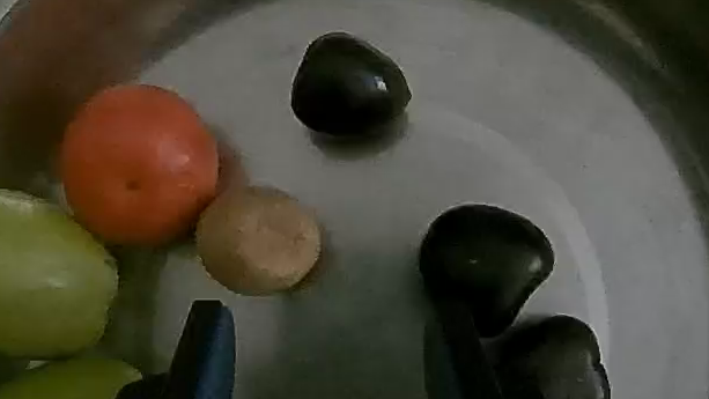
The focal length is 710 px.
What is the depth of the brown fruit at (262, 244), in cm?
15.2
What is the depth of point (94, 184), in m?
0.146
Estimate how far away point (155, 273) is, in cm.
16.8
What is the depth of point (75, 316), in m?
0.142
